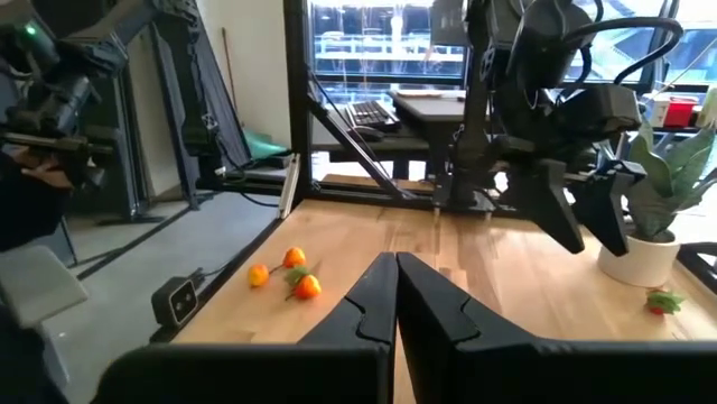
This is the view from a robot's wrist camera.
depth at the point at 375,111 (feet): 4.4
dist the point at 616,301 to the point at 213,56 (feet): 11.4
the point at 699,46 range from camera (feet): 9.6
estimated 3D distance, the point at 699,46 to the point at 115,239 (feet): 15.1
